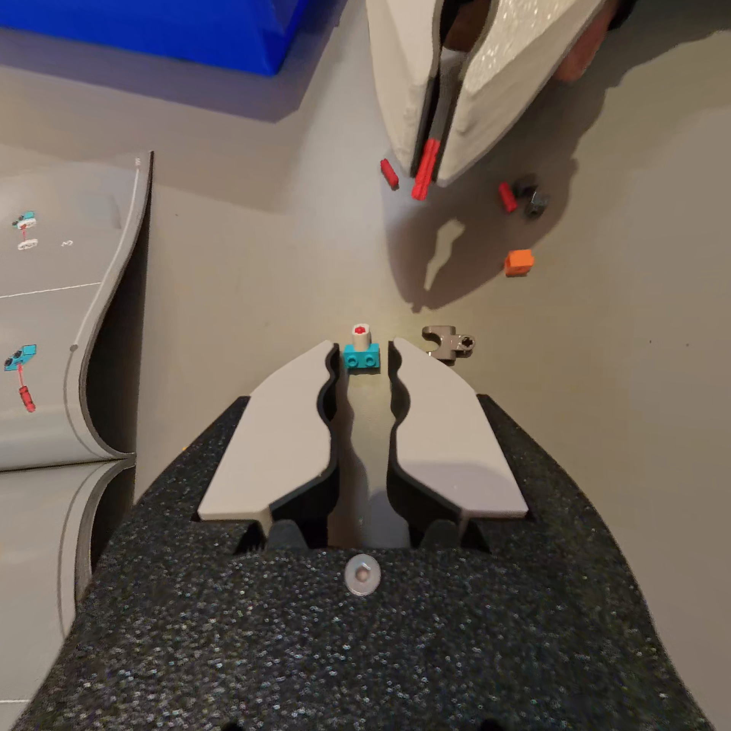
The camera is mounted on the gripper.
[request] Using depth, how far is point [96, 139] from point [658, 213]?
[reply] 0.320 m.
[request] I'd like to know the distance between point [27, 542] and point [286, 599].
[reply] 0.143 m.
[request] Please give distance of point [545, 512] from point [316, 231].
[reply] 0.158 m.
[request] distance camera point [316, 231]
[reply] 0.165 m.
[request] Please report the distance between the lens and point [96, 139].
[reply] 0.191 m.
[request] Depth to point [27, 542], please.
[reply] 0.119 m.
